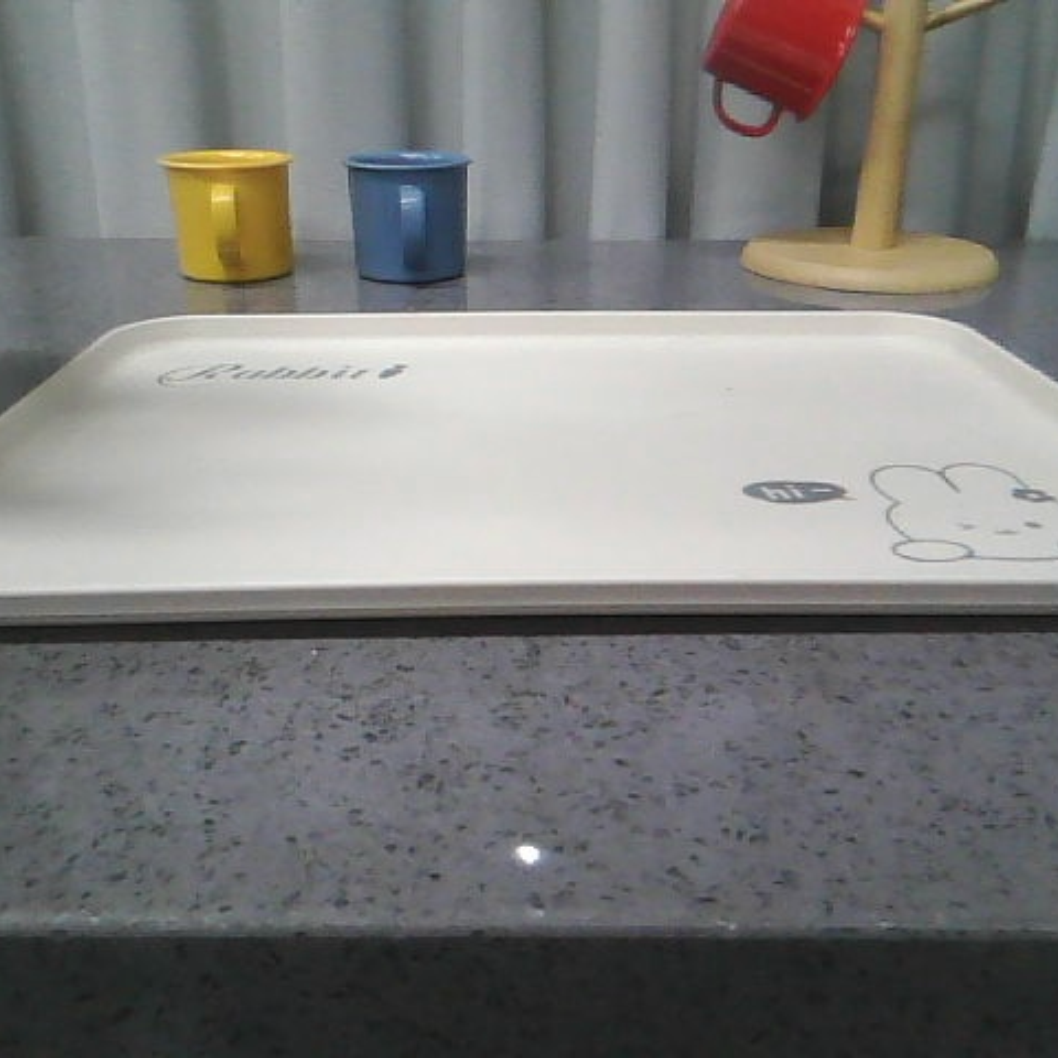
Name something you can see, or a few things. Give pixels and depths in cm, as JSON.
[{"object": "red enamel mug", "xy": [787, 54], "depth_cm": 60.5}, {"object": "wooden mug tree stand", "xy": [871, 256], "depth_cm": 66.2}, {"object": "blue enamel mug", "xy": [406, 206], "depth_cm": 60.4}, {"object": "yellow enamel mug", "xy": [230, 208], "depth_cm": 60.0}]
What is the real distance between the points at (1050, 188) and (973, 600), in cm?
61.1
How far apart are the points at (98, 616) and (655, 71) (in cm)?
60.5
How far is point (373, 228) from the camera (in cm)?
62.5
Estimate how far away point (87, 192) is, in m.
0.822
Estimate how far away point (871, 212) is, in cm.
65.6
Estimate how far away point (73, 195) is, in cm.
82.8
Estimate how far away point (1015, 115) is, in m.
0.799
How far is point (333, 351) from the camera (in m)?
0.495
